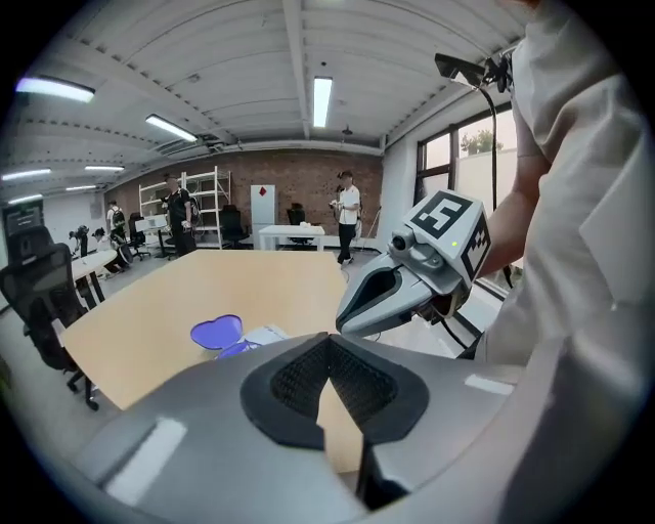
Guess how far point (x=393, y=293) is from the lens. Reply in plain English. The range from the camera to point (x=393, y=293) is 154 mm.
Tell me how far into the scene point (x=313, y=282) sits, measured from the camera. Reply in plain English. Point (x=313, y=282) is at a depth of 627 mm.
Point (x=319, y=155) and point (x=431, y=229): which of them is farther from the lens? Reply in plain English. Given point (x=319, y=155) and point (x=431, y=229), the farther one from the lens is point (x=319, y=155).
Looking at this photo, what's the depth of point (x=215, y=331)? Reply in plain English. The distance between the camera and point (x=215, y=331) comes out to 274 mm.
For this image, determine the depth of point (x=338, y=267). Reply in plain English. The depth of point (x=338, y=267) is 807 mm.
Tell me how far into the scene point (x=384, y=125) sits, measured from the camera. Reply in plain English. In this image, the depth of point (x=384, y=125) is roughly 2506 mm.
Please estimate how far point (x=393, y=293) lies from point (x=319, y=155). Reply in plain English. The Euclidean distance from point (x=393, y=293) to point (x=319, y=155) measures 4251 mm.
need distance point (x=431, y=229) to point (x=215, y=331)
Reply in plain English. In the real scene, point (x=431, y=229) and point (x=215, y=331) are separated by 416 mm, point to point.
